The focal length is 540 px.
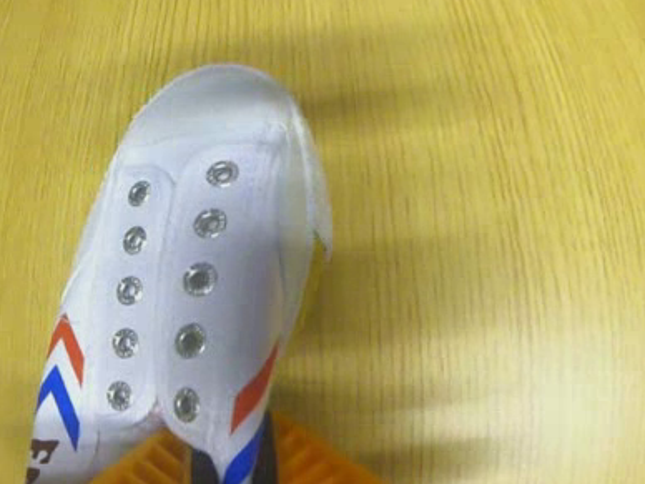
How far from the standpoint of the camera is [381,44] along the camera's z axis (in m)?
0.24

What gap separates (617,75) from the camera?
0.705 ft

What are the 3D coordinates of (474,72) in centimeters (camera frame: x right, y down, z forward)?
(6.9, -8.4, 22.5)

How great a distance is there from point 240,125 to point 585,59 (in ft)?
0.57

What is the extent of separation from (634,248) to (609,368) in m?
0.05

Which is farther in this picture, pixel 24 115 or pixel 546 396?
pixel 24 115

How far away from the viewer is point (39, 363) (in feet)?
0.69

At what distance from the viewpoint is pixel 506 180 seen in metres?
0.21

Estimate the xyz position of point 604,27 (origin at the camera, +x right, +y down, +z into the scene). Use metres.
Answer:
(0.143, -0.115, 0.223)

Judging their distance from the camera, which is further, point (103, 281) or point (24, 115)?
point (24, 115)

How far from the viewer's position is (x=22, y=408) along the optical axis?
0.21 meters

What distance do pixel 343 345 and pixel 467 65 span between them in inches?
5.78

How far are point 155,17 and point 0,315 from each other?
0.20 metres

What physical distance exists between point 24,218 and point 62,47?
12.0 cm

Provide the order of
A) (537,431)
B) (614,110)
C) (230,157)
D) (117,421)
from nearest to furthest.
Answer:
1. (117,421)
2. (230,157)
3. (537,431)
4. (614,110)

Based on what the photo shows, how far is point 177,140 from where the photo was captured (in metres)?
0.15

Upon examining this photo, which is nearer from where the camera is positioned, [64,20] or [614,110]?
[614,110]

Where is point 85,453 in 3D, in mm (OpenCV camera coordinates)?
(-58, 64, 121)

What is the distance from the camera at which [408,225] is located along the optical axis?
0.21 metres

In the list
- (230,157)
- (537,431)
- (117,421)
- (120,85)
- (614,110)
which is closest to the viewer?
(117,421)

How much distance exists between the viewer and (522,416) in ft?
0.59

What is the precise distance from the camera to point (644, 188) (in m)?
0.20

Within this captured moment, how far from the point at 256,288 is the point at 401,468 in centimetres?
10.4
